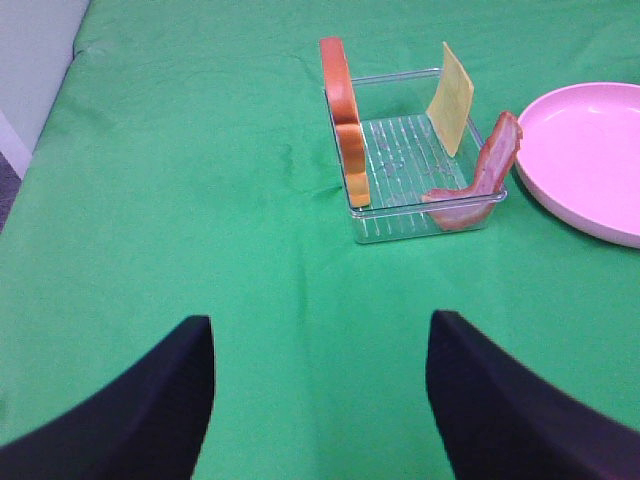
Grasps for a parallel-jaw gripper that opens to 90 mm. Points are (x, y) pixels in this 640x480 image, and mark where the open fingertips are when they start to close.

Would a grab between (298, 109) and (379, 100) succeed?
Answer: Yes

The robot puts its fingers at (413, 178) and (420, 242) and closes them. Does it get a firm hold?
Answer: Yes

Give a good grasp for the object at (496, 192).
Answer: [[418, 139], [527, 148]]

